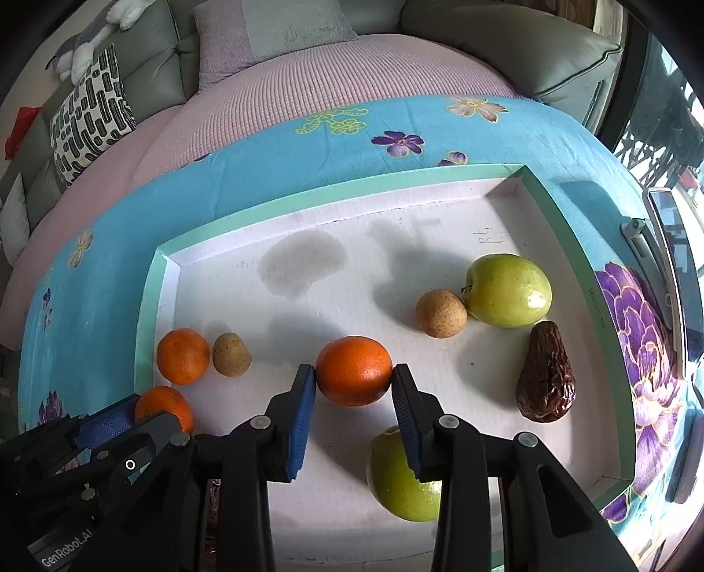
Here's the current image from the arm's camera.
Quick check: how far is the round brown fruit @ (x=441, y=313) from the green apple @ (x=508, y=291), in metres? 0.035m.
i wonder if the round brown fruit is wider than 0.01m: Yes.
